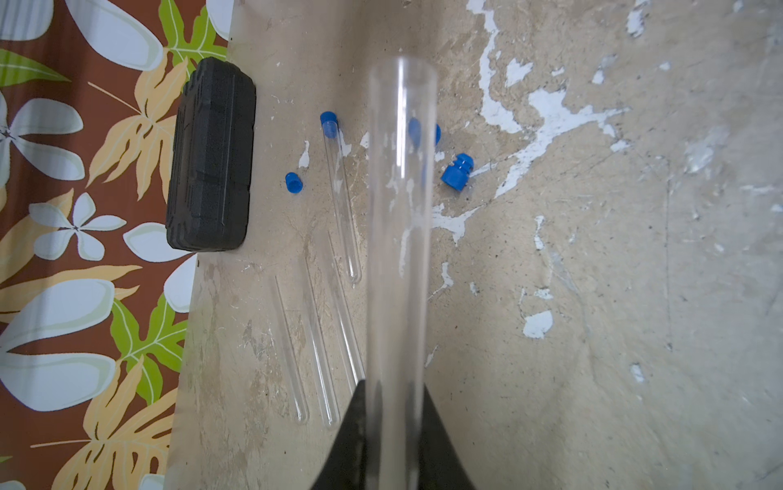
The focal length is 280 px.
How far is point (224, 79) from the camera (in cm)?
37.3
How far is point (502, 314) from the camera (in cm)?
16.1
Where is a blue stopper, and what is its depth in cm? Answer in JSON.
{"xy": [455, 176], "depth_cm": 17.6}
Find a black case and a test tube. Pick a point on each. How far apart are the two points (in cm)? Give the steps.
Black case: at (208, 208), depth ≈ 34.6 cm
Test tube: at (341, 198), depth ≈ 26.3 cm
Difference across the image ≈ 18.2 cm
Depth difference = 34.6 - 26.3 = 8.3 cm
Straight-line distance = √(difference across the image² + depth difference²) = √(18.2² + 8.3²) = 20.0 cm
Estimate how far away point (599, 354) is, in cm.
13.1
